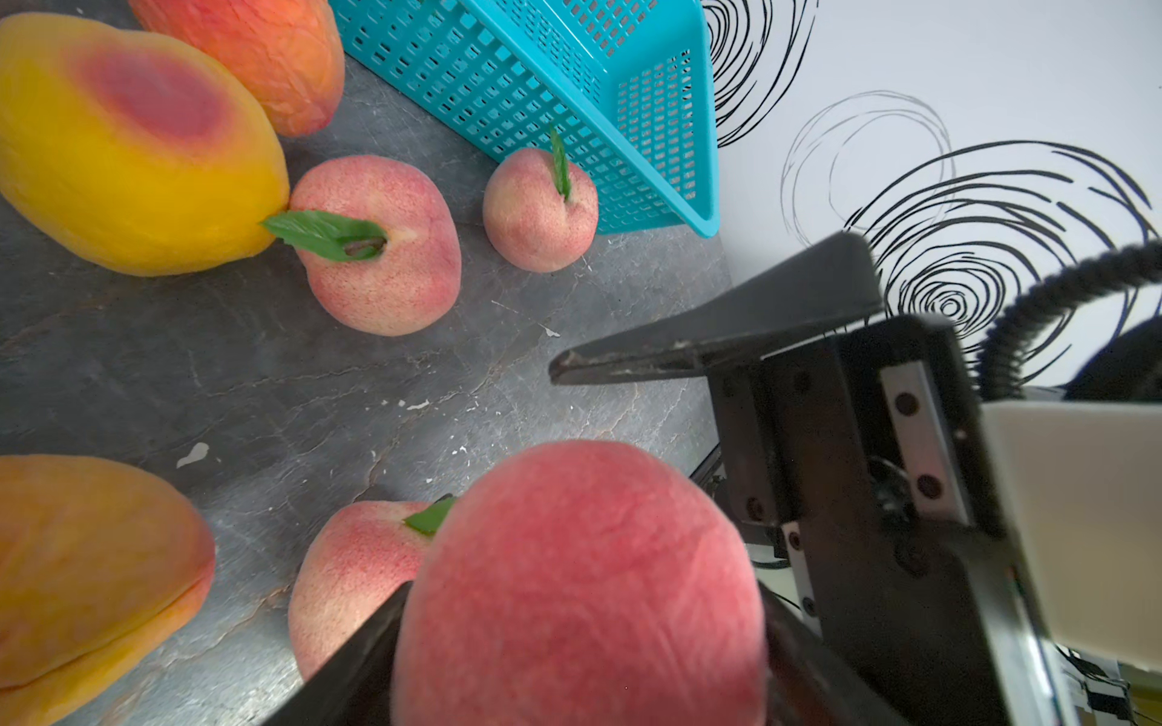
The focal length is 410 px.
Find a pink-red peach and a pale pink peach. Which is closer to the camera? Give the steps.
Pink-red peach: pixel (583, 613), depth ≈ 5.9 cm
Pale pink peach: pixel (393, 293), depth ≈ 18.1 cm
Comparison: 5.9 < 18.1
Closer: pink-red peach
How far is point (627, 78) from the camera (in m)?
0.440
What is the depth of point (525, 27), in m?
0.365
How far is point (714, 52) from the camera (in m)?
0.624
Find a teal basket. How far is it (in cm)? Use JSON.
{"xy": [599, 69], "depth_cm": 44.2}
